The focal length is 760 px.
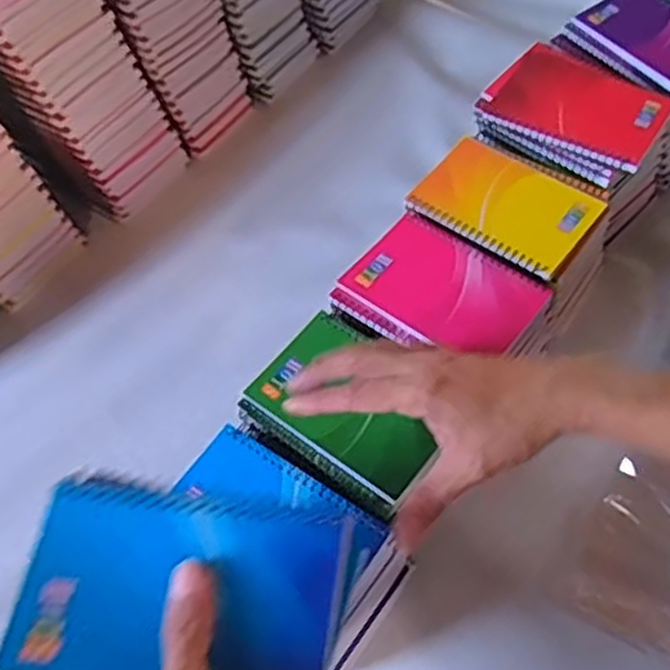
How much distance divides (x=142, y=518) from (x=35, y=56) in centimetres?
39.8

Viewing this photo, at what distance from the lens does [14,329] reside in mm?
692

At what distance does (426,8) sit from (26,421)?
1.888 feet

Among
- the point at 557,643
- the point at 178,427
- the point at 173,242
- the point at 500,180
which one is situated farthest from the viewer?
the point at 173,242

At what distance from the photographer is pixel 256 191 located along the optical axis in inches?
28.61

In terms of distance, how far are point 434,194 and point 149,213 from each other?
0.30m

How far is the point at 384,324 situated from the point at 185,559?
22.1 centimetres

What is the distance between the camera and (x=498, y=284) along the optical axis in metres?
0.51

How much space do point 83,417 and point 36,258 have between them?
15.3cm

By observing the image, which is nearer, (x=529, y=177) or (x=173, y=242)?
(x=529, y=177)

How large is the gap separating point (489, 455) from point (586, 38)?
0.41m

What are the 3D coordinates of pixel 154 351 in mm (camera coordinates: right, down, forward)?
(-141, 11, 653)

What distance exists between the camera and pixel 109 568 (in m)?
0.36

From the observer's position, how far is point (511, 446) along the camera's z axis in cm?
37.8

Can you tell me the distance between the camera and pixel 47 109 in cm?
63.4

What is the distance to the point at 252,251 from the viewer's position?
68.6 cm

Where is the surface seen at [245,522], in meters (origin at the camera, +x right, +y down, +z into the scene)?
(-0.038, 0.086, 0.371)

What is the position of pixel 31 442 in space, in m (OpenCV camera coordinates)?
(-0.222, 0.078, 0.631)

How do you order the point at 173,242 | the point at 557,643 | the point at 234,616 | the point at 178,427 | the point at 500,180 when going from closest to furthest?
the point at 234,616
the point at 557,643
the point at 500,180
the point at 178,427
the point at 173,242

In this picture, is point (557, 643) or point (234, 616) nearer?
point (234, 616)

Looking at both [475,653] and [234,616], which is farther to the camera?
[475,653]

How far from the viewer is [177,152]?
29.16 inches

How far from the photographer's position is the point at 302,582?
1.186 ft
